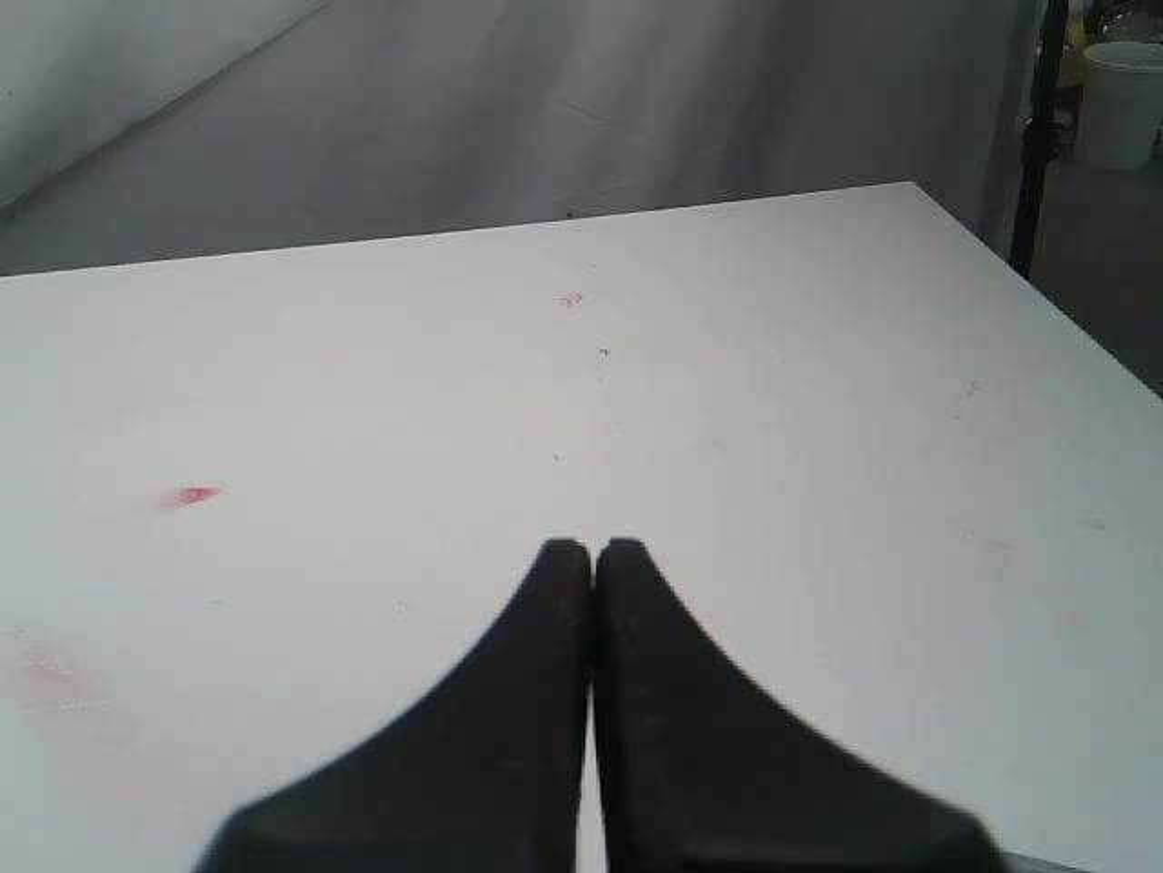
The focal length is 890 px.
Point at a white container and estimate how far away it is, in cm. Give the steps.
Location: (1120, 122)
Edges: (1116, 168), (1126, 42)
Apparent span = √((1126 − 1116)² + (168 − 42)²) = 126 px
Actual span ≈ 34.0 cm
Distance = focal length × actual span / apparent span = 890 × 34.0 / 126 = 240.2 cm
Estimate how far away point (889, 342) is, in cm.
50.1
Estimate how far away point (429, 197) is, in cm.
96.7
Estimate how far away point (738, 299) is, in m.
0.556
